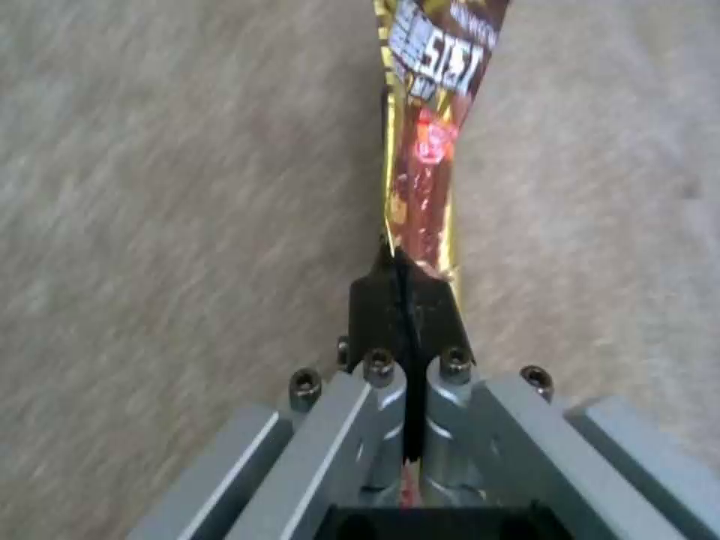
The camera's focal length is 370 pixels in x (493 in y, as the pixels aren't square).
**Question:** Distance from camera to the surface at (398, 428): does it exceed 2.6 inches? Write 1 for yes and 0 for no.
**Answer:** 1

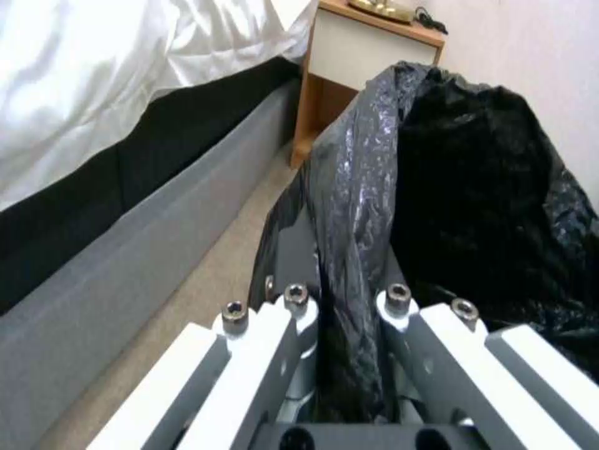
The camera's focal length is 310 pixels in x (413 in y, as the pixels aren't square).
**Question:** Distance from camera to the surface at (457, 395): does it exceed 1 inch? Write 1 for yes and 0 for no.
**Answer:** 1

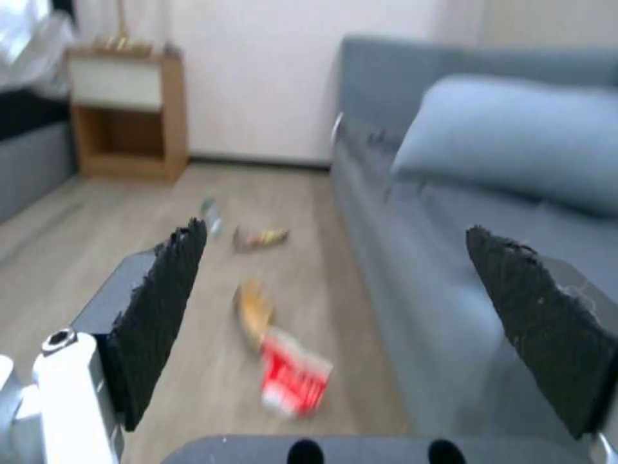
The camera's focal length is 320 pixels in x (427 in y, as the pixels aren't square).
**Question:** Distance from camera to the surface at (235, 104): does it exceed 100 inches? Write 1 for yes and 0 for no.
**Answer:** 0

